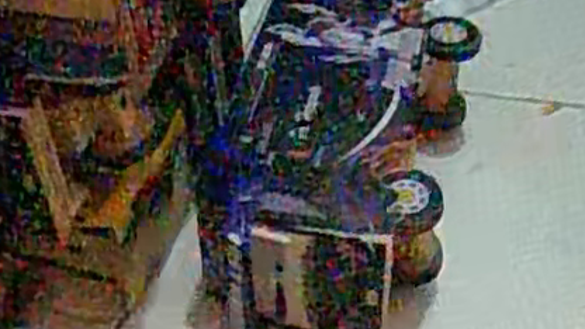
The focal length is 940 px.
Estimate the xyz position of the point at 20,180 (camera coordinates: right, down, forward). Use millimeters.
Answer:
(-171, 10, 592)

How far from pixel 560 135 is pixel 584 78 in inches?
2.19

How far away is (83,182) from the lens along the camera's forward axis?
60.2cm

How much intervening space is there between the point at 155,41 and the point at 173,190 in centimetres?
10.1

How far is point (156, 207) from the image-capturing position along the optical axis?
0.628m

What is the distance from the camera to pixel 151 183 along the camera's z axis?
616 millimetres

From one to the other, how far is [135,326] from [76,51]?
224 millimetres

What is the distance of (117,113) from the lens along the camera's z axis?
568mm

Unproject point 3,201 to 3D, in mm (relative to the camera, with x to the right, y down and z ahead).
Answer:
(-184, 24, 599)

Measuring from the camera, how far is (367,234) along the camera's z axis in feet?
1.849

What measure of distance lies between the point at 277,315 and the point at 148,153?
0.446 feet

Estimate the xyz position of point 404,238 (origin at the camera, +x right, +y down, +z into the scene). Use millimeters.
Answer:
(73, 48, 610)

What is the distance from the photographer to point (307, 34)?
709 mm

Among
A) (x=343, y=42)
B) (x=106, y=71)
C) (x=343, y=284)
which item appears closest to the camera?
(x=106, y=71)

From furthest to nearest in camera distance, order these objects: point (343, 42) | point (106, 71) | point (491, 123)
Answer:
point (491, 123)
point (343, 42)
point (106, 71)

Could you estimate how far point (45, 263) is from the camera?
0.632 meters

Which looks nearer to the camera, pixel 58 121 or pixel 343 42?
pixel 58 121

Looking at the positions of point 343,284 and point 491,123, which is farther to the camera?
point 491,123

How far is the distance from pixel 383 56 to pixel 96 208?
234mm

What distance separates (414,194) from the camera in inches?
23.51

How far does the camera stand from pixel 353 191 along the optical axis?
596mm

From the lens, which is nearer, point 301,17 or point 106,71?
point 106,71

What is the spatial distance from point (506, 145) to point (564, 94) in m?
0.067
